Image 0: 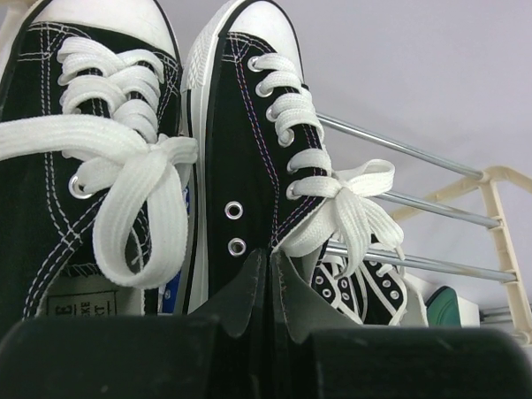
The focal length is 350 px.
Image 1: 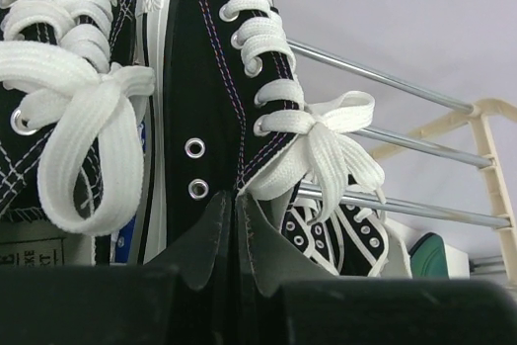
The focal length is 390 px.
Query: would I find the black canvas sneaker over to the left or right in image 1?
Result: left
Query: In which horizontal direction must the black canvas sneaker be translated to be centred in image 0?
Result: right
